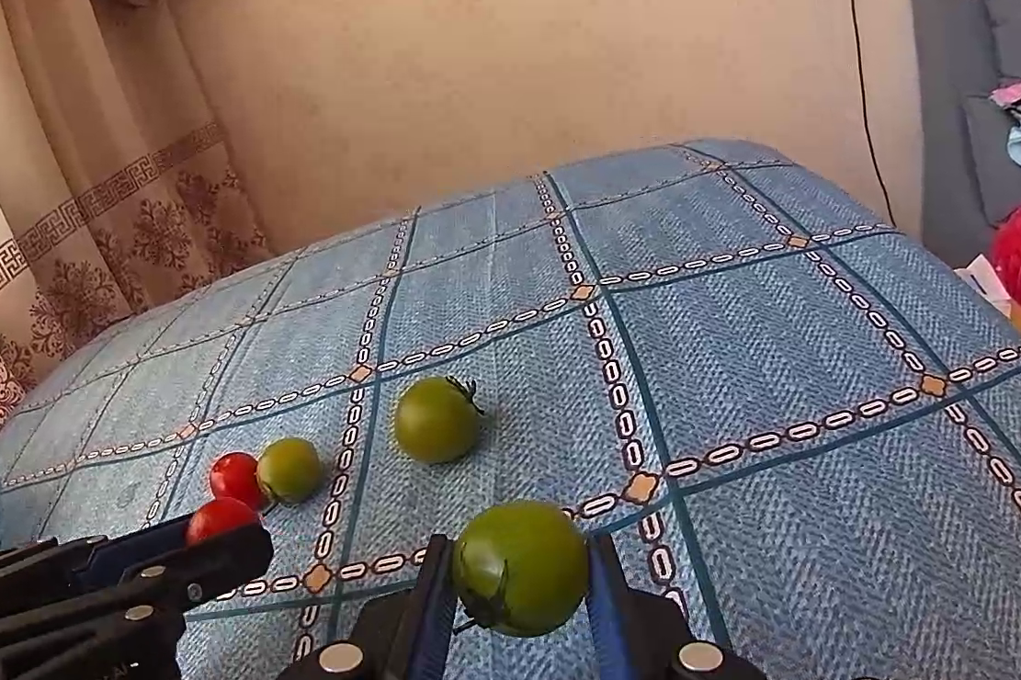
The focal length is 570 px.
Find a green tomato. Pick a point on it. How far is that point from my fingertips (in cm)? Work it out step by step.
Where the fingertips would meet: at (524, 563), depth ≈ 12.9 cm
Green tomato: at (522, 579), depth ≈ 10.7 cm
Forward = object depth - fingertip depth = 10.7 - 12.9 = -2.2 cm
Right of the fingertips ≈ -0.1 cm
Down from the fingertips ≈ -0.3 cm
Straight-line distance = √(forward² + right² + down²) = √((-2.2)² + (-0.1)² + (-0.3)²) = 2.2 cm
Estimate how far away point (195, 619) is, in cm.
20.1
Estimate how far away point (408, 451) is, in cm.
22.9
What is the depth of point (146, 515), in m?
0.262
